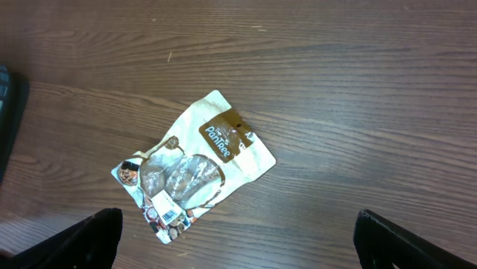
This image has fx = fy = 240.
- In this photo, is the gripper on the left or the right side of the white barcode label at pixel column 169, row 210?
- Right
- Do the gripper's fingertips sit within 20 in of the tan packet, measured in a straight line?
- Yep
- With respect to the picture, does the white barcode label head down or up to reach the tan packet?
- Up
